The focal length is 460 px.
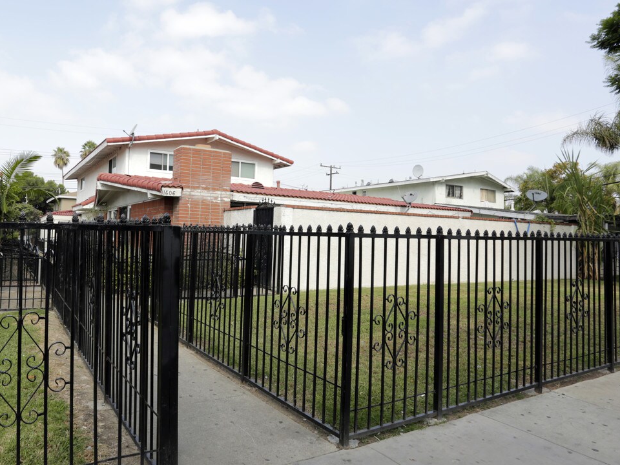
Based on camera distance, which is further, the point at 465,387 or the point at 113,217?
the point at 113,217

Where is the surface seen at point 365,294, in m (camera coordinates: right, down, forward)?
(1.42, 1.58, 11.68)

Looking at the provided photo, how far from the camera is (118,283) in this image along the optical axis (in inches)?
142

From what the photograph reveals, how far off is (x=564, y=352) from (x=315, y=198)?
39.7 feet

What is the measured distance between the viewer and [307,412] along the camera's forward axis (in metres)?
4.20

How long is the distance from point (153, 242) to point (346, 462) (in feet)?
6.82

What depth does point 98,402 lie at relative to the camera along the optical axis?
15.0 feet

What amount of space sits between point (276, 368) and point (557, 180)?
36616mm

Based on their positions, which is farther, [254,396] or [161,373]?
[254,396]

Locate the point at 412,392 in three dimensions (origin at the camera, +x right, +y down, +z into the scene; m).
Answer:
(1.04, 1.63, 4.68)

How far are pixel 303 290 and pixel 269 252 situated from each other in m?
7.50

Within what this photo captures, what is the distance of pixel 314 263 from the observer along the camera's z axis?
11632mm

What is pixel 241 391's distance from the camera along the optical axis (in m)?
4.82

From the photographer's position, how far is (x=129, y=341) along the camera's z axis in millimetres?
3873

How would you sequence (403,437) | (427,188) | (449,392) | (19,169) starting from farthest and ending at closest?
(427,188)
(19,169)
(449,392)
(403,437)

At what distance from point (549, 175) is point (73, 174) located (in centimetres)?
3436

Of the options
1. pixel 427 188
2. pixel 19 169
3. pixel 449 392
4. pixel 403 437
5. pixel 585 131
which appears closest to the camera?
pixel 403 437

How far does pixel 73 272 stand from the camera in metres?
5.59

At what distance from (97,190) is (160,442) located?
51.3ft

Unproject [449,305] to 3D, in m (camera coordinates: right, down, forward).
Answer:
(1.34, 0.70, 4.44)

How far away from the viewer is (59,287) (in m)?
8.06

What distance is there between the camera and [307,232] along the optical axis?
13.2ft

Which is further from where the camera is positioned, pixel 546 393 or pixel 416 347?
pixel 546 393
